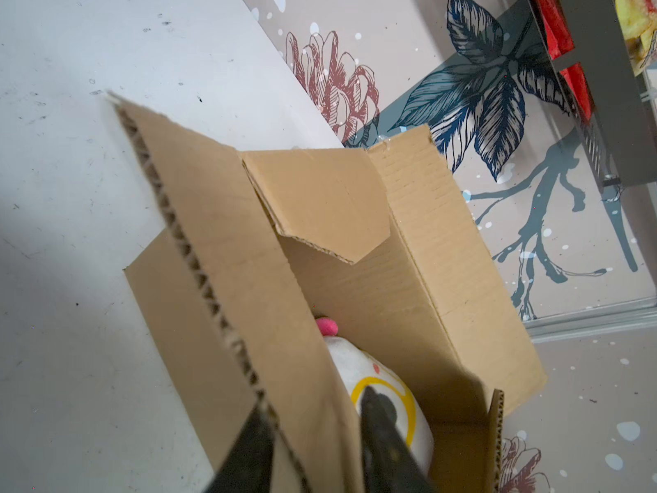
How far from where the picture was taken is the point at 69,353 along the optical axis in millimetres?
173

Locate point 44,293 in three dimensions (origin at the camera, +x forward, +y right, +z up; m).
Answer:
(0.173, -0.186, -0.029)

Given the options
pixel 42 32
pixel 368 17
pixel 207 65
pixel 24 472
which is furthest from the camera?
pixel 368 17

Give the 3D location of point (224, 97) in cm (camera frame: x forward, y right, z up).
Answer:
(36.0, -14.0, 18.6)

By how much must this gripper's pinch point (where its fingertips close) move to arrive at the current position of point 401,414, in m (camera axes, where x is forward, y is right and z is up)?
(0.119, 0.059, -0.070)

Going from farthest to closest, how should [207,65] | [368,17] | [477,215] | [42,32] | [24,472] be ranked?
[477,215]
[368,17]
[207,65]
[42,32]
[24,472]

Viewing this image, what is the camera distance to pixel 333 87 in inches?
22.14

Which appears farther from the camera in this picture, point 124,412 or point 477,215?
point 477,215

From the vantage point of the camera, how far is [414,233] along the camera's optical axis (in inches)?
8.99

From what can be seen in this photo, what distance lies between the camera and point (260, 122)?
39.9 cm

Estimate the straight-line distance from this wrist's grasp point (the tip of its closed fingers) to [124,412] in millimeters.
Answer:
172

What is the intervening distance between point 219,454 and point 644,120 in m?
0.547

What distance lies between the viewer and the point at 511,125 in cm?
52.8

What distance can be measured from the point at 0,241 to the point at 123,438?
142 millimetres

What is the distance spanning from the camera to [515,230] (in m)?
0.642

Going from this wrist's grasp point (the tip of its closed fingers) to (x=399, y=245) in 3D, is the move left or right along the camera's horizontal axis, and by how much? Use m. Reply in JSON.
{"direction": "right", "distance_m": 0.061}

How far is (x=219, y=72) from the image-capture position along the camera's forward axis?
1.208 ft

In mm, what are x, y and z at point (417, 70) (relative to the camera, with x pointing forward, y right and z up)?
(514, 165, 307)

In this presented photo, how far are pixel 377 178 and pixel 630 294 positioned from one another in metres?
0.773

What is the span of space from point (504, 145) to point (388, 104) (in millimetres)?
237

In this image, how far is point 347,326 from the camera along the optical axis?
28.7 cm

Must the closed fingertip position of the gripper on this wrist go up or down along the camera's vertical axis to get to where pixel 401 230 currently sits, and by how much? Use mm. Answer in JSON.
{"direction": "up", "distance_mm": 61}

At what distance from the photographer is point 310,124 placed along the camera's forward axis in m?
0.507

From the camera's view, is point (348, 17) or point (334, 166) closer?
point (334, 166)

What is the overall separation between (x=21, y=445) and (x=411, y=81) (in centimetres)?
63.9

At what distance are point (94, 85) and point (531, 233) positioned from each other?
0.780 m

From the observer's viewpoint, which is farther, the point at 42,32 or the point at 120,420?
the point at 42,32
